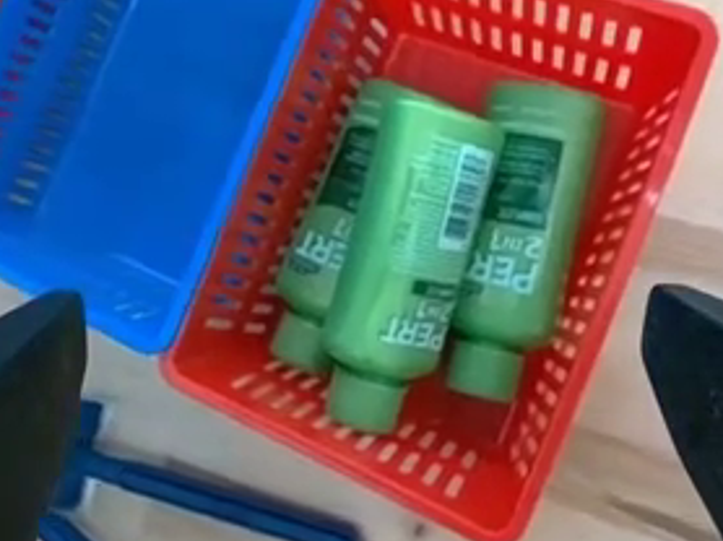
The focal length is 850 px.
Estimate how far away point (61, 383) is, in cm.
9.8
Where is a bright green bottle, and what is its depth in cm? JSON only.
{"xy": [305, 282], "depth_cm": 27.2}
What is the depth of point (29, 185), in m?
0.33
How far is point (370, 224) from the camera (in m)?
0.25
